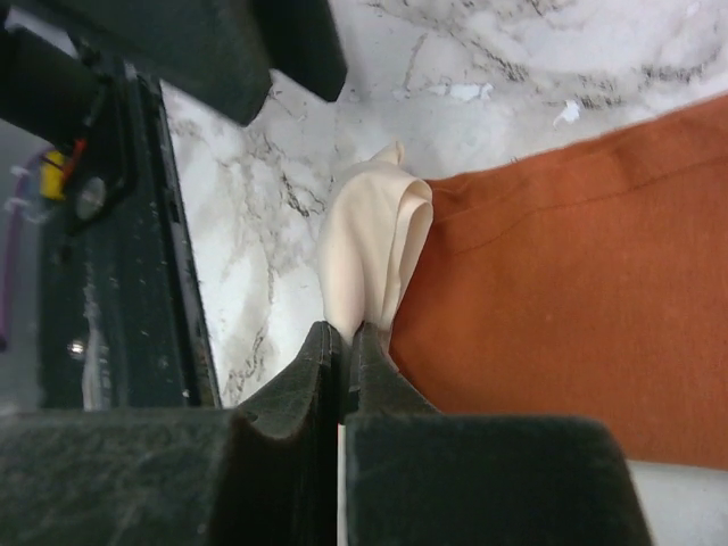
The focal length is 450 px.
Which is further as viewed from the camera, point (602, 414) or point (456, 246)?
point (456, 246)

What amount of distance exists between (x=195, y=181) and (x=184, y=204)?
0.56 inches

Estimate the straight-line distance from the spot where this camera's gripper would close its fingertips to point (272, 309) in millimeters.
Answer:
57

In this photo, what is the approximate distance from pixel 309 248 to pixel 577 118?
0.112 metres

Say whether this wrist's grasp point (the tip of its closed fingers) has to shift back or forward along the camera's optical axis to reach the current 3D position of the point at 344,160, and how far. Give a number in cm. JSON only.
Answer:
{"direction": "forward", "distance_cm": 4.6}

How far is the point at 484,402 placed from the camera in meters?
0.135

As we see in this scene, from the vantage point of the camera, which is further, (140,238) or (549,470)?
(140,238)

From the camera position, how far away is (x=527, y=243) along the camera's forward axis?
5.48 inches

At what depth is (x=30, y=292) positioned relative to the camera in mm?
320

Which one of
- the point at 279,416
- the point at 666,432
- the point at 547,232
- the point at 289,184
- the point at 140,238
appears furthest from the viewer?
the point at 140,238

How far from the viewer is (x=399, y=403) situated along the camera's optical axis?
0.265 ft

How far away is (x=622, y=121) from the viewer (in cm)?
13.7

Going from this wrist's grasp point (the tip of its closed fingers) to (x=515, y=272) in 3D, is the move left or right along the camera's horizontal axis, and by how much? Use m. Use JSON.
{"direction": "right", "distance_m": 0.052}

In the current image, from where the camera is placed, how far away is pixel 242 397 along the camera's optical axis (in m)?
0.188

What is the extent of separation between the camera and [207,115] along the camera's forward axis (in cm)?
26.4

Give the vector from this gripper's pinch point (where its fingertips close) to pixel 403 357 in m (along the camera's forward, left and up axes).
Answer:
(0.003, -0.018, -0.008)

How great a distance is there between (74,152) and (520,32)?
1.052 feet

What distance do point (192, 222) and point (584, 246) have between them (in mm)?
195

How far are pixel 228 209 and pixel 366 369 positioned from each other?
0.517ft

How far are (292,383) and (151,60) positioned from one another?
3.14 inches

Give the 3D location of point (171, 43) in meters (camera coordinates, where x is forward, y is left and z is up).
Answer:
(0.099, 0.044, 0.052)

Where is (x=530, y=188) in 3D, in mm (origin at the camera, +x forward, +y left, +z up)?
(144, -53, 29)

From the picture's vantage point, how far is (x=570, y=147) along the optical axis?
143 millimetres

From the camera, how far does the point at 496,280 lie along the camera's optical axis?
0.141m

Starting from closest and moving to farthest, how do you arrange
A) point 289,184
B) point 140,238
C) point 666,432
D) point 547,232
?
point 666,432, point 547,232, point 289,184, point 140,238

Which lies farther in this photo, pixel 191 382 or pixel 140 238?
pixel 140 238

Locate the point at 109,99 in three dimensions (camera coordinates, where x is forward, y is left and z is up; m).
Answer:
(0.321, 0.188, 0.129)
